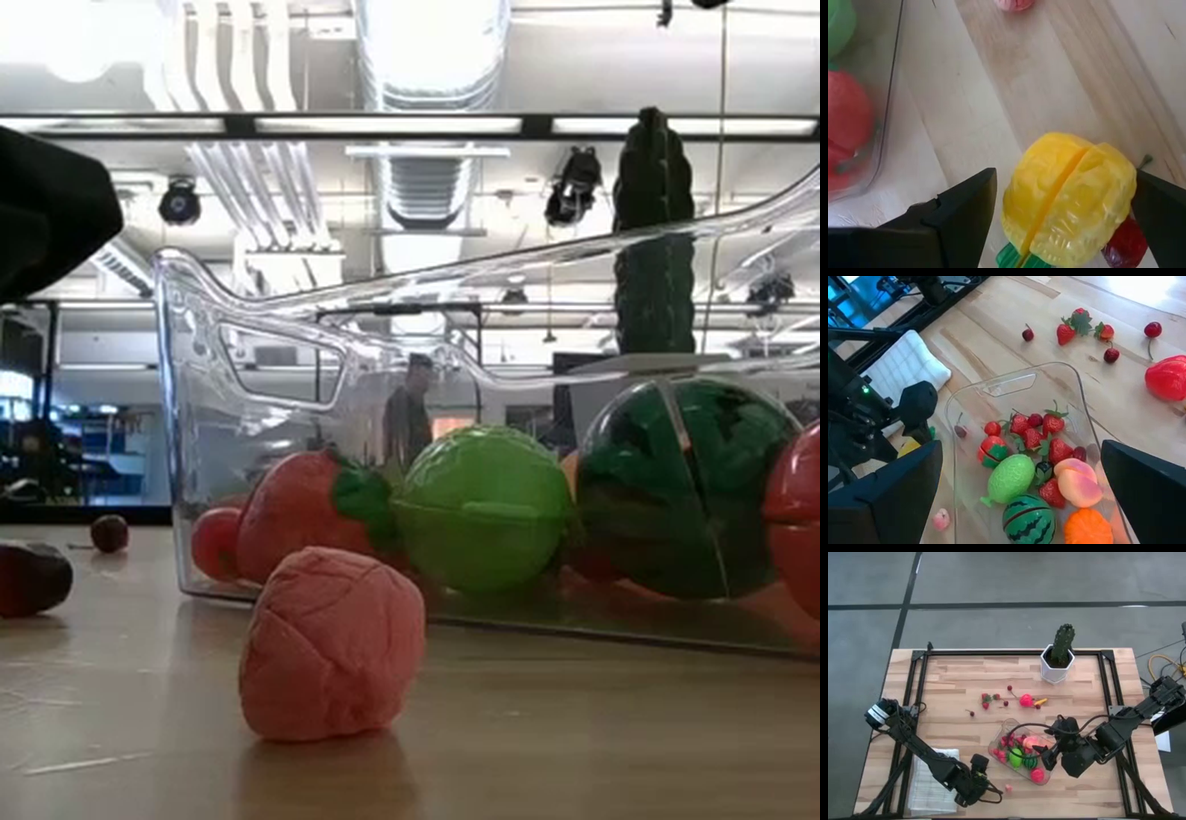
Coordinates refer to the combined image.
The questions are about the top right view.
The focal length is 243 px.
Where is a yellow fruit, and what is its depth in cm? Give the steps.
Pixel: (1068, 197)
Endpoints: (1003, 197), (1129, 211)
Apparent size = sqrt((1129 - 1003)^2 + (211 - 197)^2) = 127 px
Actual size: about 4.9 cm
Depth = focal length * actual size / apparent size = 243 * 4.9 / 127 = 9.4 cm
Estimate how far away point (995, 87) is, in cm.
13.5
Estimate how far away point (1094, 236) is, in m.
0.084
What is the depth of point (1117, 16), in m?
0.128
